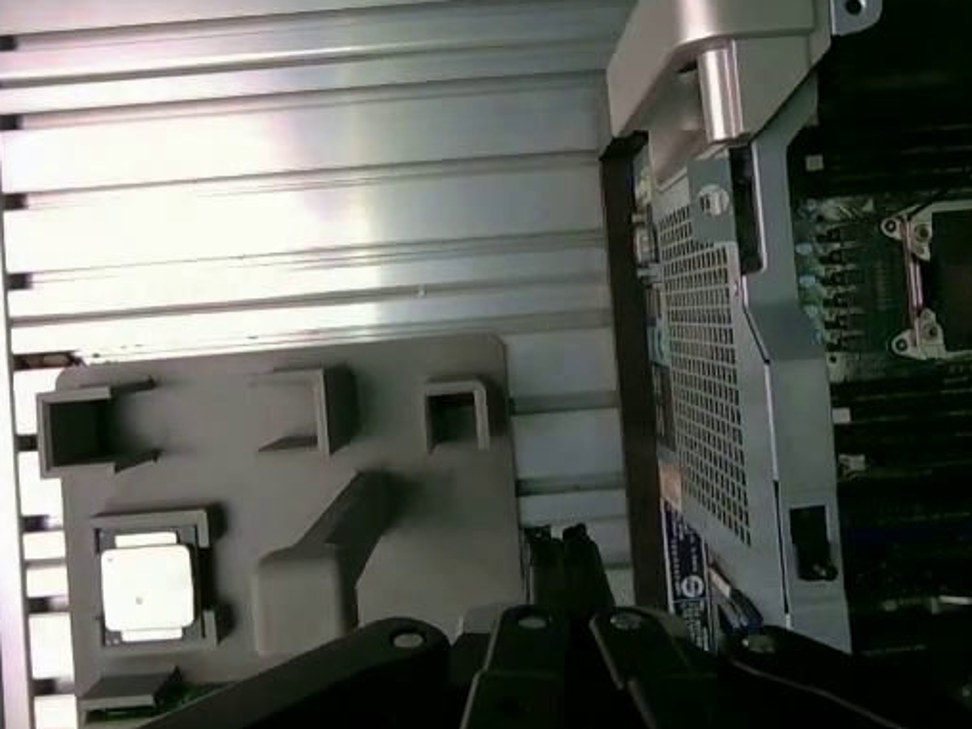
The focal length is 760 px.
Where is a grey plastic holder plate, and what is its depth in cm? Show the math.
Pixel: (446, 559)
Edge pixels: (65, 531), (513, 494)
Apparent size = √((513 − 65)² + (531 − 494)²) = 450 px
True size ≈ 21.8 cm
Depth = focal length × true size ÷ apparent size = 760 × 21.8 ÷ 450 = 36.8 cm
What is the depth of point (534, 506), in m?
0.368
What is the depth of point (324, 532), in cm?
25.6
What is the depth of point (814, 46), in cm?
20.7
